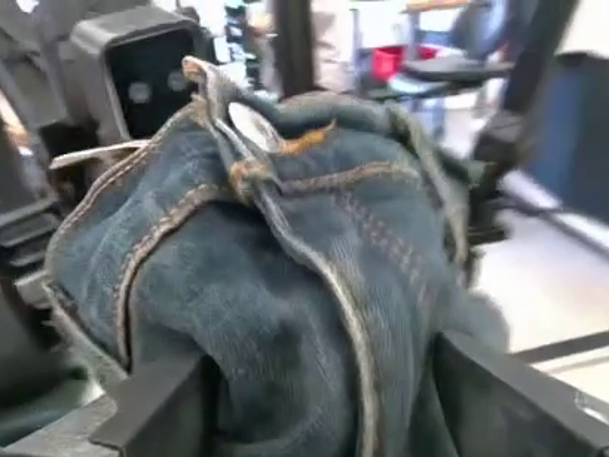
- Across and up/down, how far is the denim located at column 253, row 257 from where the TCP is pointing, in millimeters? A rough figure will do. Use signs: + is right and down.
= (-16, -26)
